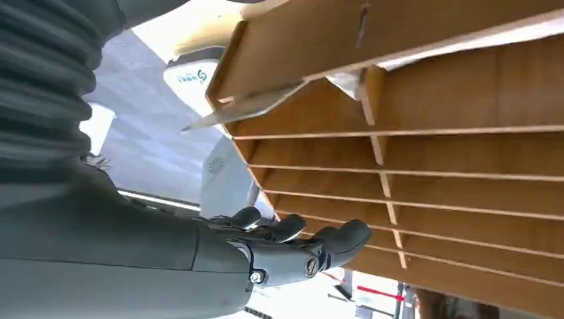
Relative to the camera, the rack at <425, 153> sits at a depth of 5.9 in.
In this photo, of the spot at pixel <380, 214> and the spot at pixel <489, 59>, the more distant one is the spot at pixel <380, 214>.
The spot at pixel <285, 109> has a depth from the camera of 7.4 in.
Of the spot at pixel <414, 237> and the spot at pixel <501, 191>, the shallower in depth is the spot at pixel <501, 191>.
